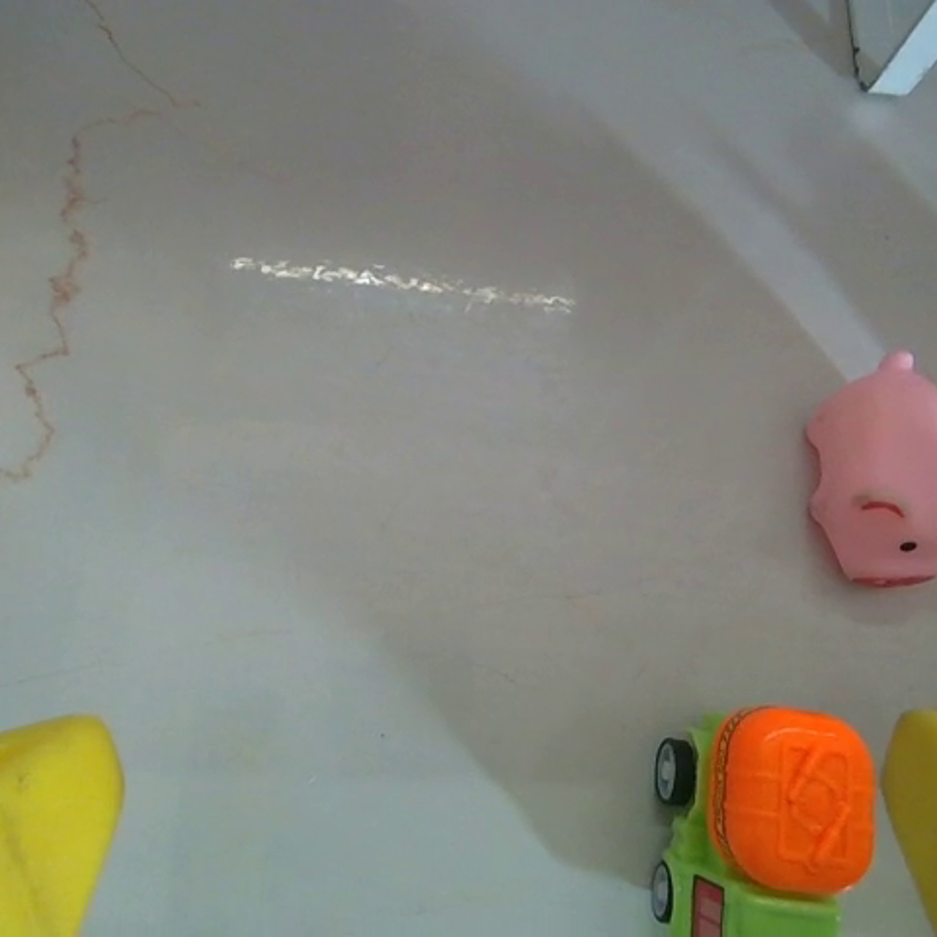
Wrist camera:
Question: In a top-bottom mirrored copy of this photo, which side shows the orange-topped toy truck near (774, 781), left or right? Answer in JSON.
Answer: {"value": "right"}

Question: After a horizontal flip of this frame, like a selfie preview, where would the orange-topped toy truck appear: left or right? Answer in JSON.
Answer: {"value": "left"}

